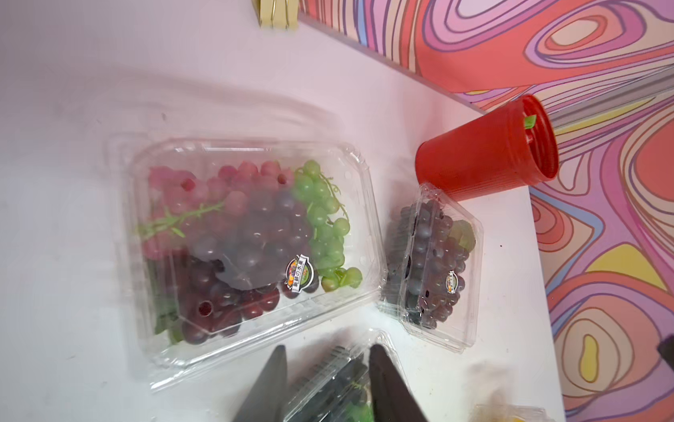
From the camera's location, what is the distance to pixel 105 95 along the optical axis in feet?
0.719

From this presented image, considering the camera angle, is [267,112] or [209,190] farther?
[267,112]

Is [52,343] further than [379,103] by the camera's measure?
No

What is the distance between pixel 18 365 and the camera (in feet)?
0.558

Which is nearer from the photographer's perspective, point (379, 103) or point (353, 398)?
point (353, 398)

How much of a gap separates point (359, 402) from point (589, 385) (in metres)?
0.669

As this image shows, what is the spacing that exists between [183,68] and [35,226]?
0.173 m

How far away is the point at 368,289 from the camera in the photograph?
1.141ft

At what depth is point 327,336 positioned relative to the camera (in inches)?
11.96

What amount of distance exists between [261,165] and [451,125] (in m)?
0.415

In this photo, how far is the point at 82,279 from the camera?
0.635 feet

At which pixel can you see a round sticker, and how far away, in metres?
(298, 274), 0.234 metres

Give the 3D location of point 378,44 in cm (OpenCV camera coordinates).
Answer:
(7.0, -26.2, 45.2)

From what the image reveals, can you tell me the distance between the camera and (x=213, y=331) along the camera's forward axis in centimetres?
19.3

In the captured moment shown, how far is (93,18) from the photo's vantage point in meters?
0.223

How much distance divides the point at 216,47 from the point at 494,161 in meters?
0.354

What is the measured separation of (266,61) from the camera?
1.034 feet

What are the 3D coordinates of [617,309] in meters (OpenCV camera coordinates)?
(0.597, 0.195, 0.590)
